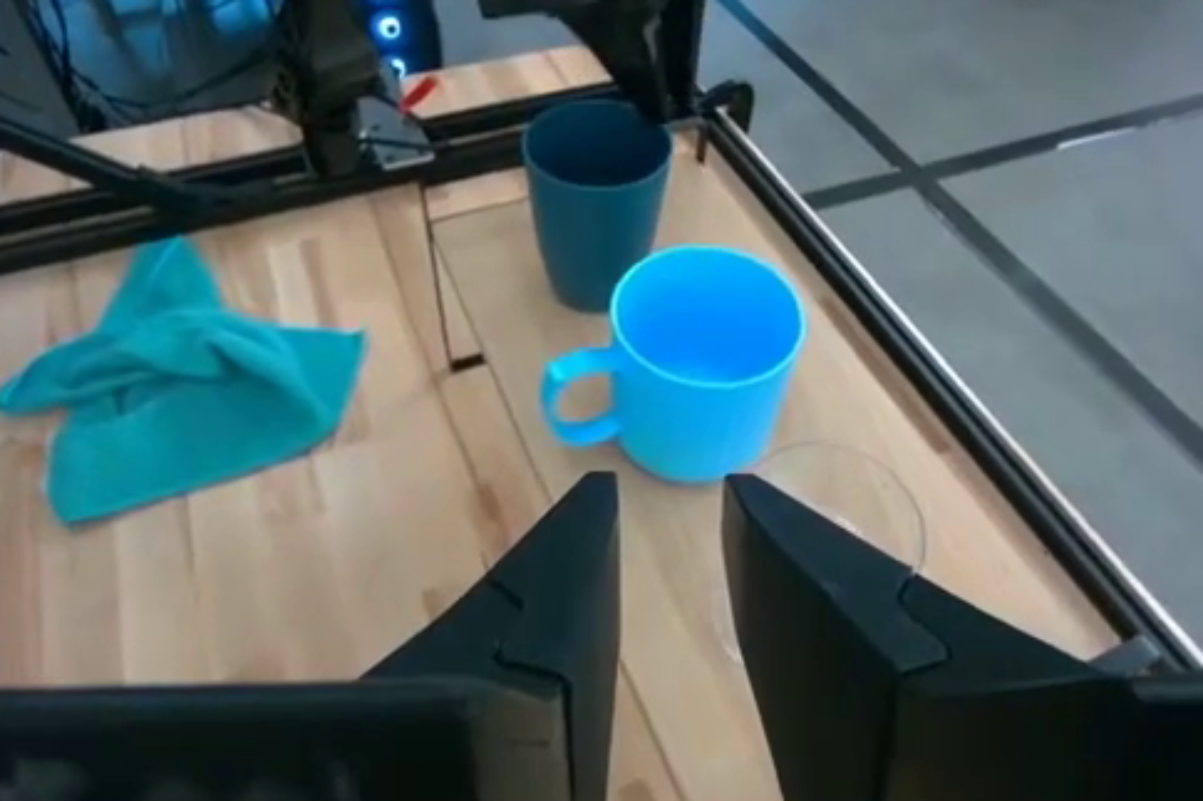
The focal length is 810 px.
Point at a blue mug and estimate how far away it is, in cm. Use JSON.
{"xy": [708, 318], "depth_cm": 41.2}
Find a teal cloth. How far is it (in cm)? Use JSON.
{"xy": [202, 393], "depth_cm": 60.7}
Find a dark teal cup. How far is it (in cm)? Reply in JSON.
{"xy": [599, 152], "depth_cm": 45.6}
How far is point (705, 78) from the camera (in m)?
2.573
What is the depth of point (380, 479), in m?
0.577
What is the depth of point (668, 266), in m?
0.389
